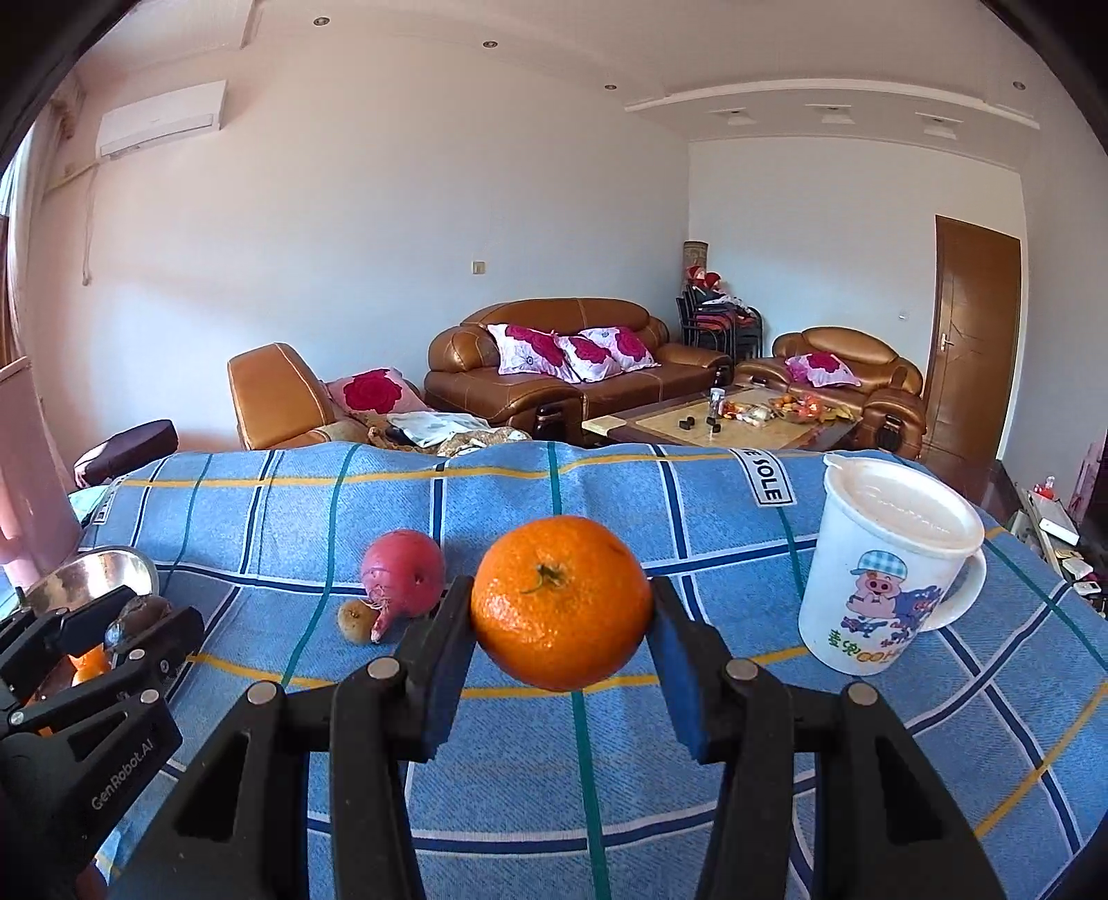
Tell me if the glossy orange at (559, 604) is wider than 0.019 metres.
A) No
B) Yes
B) Yes
Next, the distance between the blue checked cloth at (209, 545) and the pink fruit at (401, 563).
A) 0.02 metres
B) 0.20 metres
C) 0.09 metres
D) 0.04 metres
B) 0.20 metres
